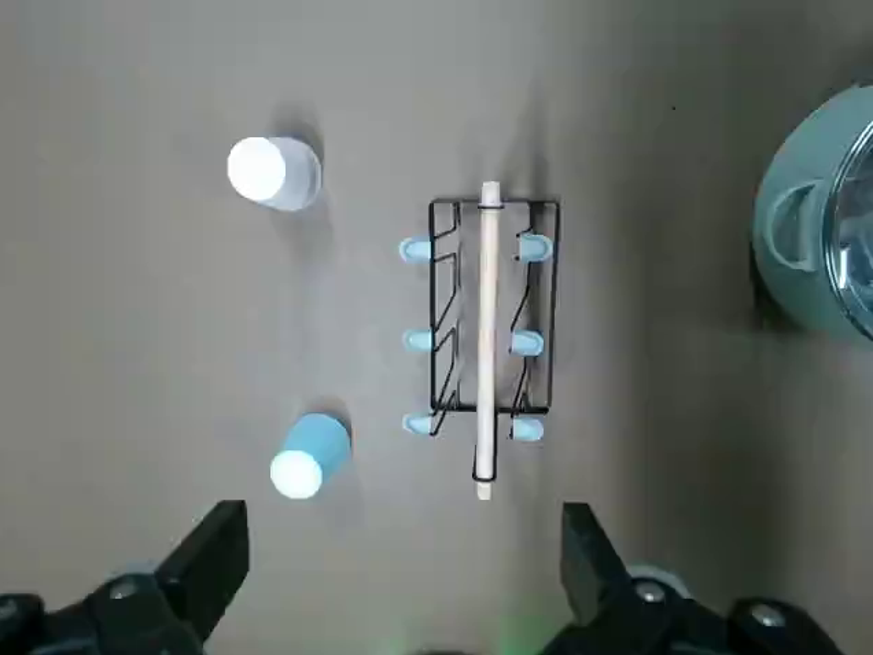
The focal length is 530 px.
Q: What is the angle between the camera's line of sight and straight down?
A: 13 degrees.
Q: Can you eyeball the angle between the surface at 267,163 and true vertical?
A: 86 degrees.
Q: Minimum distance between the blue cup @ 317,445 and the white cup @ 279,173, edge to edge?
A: 22.6 cm.
